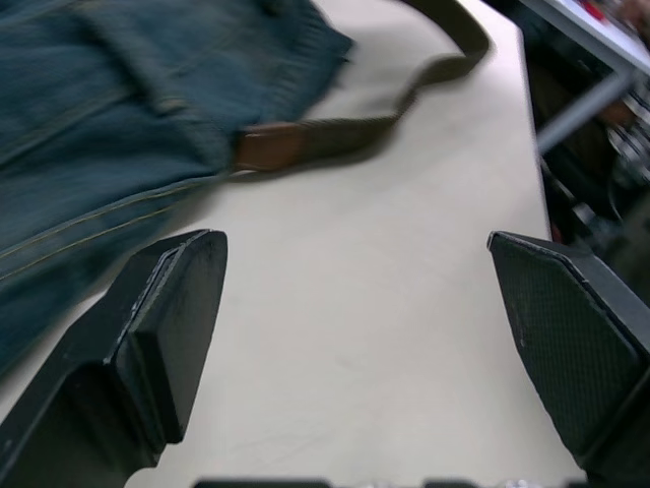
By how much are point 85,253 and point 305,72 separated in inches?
7.36

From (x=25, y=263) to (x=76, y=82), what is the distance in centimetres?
9.4

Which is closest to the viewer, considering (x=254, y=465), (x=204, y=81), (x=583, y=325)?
(x=583, y=325)

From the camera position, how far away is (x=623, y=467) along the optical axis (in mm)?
60

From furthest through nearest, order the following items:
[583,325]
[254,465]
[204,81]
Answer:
[204,81] > [254,465] > [583,325]

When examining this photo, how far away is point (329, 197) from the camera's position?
0.225 metres

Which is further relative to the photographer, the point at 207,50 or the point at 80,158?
the point at 207,50

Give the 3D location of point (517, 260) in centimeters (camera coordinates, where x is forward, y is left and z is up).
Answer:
(8.7, -4.2, -0.4)

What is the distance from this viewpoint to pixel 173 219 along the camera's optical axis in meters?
0.177

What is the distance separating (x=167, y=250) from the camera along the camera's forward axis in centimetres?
7.5

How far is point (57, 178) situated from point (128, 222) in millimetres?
31

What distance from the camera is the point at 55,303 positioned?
0.446 feet

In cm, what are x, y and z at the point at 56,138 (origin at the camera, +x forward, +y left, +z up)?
(16.2, 10.9, 4.3)

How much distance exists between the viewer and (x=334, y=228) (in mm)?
213

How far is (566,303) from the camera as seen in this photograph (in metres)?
0.070

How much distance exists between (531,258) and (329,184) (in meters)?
0.160

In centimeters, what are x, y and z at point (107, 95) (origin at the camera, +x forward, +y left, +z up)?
(18.2, 10.0, 6.8)

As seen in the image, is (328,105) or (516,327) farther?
(328,105)

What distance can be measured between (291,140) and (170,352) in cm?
17.3

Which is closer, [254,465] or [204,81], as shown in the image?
[254,465]

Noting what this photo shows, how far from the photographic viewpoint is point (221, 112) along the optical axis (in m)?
0.207

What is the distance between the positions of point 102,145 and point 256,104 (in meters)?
0.087

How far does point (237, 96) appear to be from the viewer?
0.220 m
